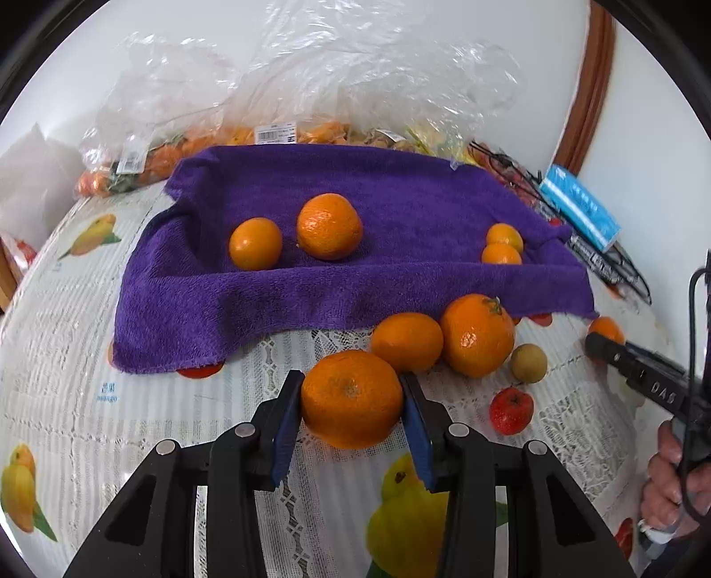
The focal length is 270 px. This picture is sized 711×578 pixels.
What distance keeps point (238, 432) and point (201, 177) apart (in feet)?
0.66

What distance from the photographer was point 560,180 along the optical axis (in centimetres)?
30.5

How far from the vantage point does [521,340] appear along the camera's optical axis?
0.16 meters

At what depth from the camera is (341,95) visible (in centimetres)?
25.3

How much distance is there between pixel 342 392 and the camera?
0.09 m

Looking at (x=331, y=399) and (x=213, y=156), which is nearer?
(x=331, y=399)

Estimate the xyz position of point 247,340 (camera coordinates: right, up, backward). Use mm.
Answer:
(-51, -16, -128)

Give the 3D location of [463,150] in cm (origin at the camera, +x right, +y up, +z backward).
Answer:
(13.3, 18.4, -26.1)

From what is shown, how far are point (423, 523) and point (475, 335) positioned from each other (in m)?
0.09

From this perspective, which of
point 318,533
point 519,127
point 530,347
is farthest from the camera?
point 519,127

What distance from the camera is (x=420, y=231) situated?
0.22 m

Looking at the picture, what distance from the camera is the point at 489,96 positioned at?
0.21 meters

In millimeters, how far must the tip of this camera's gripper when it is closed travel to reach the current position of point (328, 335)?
28

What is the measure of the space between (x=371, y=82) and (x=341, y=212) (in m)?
0.22

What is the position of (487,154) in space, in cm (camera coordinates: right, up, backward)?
(22.0, 24.8, -34.8)

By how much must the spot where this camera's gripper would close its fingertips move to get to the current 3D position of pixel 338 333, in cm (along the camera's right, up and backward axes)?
(-0.6, 2.1, -1.7)

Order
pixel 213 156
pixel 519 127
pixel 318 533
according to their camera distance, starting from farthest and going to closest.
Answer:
pixel 519 127
pixel 213 156
pixel 318 533

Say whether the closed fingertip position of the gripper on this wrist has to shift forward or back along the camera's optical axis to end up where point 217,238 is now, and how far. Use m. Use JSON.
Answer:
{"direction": "forward", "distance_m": 0.046}

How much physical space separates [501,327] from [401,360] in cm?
5.4

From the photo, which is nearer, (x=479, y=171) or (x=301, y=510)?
(x=301, y=510)

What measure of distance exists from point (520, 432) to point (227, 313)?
162 mm

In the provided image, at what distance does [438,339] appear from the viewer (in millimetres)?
125

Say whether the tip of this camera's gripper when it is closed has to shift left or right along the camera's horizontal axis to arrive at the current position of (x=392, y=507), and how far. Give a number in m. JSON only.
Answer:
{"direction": "right", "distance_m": 0.018}

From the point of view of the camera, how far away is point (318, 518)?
86 millimetres

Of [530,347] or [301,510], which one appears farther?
[530,347]

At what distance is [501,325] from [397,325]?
0.175ft

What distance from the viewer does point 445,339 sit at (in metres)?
0.13
